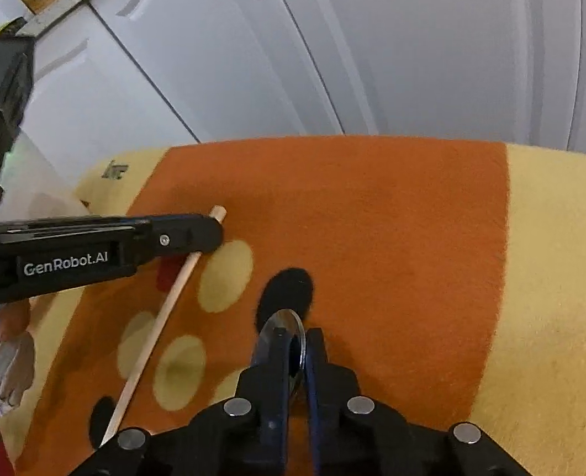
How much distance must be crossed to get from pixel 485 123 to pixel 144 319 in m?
0.576

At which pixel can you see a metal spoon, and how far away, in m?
(282, 325), 0.120 m

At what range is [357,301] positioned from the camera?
137 mm

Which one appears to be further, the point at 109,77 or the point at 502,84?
the point at 109,77

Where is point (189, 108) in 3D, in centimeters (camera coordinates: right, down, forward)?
(-26.7, -33.8, 81.2)

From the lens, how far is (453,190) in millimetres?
146

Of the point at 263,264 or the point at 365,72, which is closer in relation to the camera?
the point at 263,264

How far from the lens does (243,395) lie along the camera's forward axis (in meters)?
0.085

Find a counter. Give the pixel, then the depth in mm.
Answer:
[57, 12], 476 mm

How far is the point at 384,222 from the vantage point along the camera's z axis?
0.153 m

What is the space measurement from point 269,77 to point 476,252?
23.84 inches

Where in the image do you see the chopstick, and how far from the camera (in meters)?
(158, 329), 0.170 meters

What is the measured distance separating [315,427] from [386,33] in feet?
1.741

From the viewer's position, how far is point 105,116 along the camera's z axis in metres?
0.676

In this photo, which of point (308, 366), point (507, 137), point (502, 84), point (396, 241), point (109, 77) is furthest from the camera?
point (109, 77)

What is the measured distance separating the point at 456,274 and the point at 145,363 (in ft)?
0.519

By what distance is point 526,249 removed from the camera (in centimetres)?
11.6

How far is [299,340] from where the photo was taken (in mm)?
111

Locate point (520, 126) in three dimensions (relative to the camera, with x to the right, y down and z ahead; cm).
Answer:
(38.2, -19.2, 45.8)

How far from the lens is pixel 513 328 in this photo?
10.4 cm
